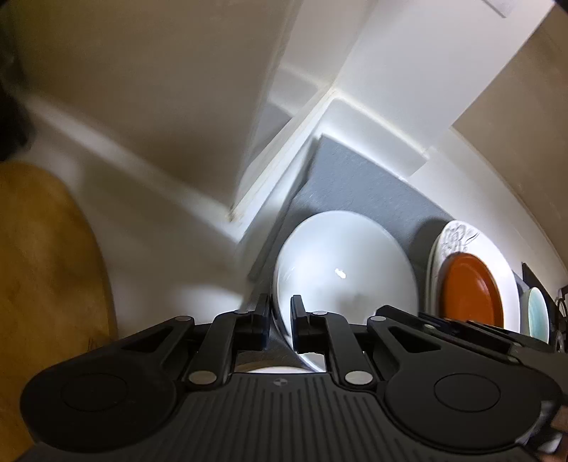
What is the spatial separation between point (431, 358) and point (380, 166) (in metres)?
0.269

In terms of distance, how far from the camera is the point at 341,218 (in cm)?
17.1

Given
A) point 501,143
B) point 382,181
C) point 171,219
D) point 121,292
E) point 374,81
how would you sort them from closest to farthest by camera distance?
point 121,292 → point 171,219 → point 374,81 → point 382,181 → point 501,143

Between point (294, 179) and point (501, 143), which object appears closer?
point (294, 179)

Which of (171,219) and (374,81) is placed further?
(374,81)

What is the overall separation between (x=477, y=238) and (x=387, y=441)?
31.8cm

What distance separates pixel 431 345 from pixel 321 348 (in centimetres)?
4.4

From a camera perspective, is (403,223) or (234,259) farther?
(403,223)

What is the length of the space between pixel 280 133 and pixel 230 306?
0.134 metres

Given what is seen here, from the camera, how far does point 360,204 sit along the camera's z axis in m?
0.254

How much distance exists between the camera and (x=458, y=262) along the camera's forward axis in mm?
253

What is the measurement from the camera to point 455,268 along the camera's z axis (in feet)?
0.827

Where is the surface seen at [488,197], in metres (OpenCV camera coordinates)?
(0.400, -0.076, 0.399)

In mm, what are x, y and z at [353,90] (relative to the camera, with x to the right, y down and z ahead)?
(79, -163, 257)

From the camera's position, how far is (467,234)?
25.9 cm

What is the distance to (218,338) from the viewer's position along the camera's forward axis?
3.16 inches

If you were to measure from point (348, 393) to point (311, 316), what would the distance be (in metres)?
0.052

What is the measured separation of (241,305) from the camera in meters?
0.186

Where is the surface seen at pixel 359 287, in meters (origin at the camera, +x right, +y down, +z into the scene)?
(0.055, 0.036, 0.183)

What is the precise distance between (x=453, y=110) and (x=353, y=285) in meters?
0.223

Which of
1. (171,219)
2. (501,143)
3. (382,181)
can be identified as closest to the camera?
(171,219)

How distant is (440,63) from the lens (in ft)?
0.615

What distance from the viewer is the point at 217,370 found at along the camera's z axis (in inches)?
2.50
